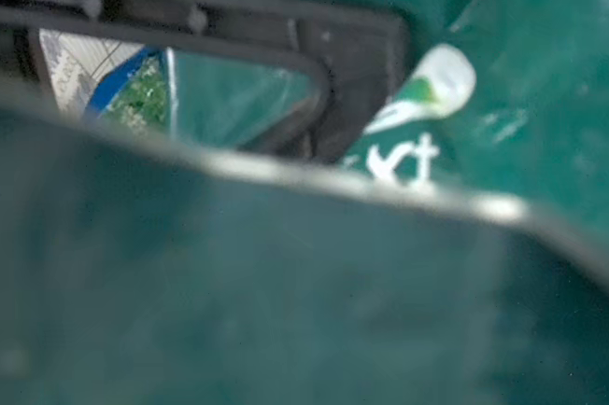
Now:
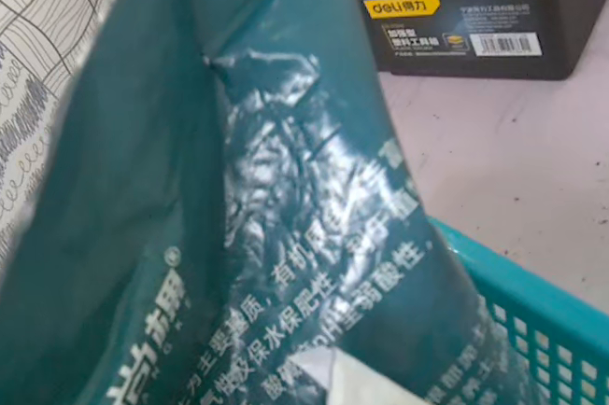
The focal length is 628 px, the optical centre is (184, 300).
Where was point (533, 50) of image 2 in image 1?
hidden
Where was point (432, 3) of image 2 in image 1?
out of view
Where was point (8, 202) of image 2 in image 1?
out of view
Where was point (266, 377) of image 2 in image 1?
moved
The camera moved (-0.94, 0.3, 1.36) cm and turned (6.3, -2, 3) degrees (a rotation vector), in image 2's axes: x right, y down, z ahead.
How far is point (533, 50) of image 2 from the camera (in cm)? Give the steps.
Same point in image 1: hidden, so can't triangulate
Estimated depth ≈ 39.2 cm
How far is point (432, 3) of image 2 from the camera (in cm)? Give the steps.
Same point in image 1: out of view, so can't triangulate
Estimated depth ≈ 40.0 cm
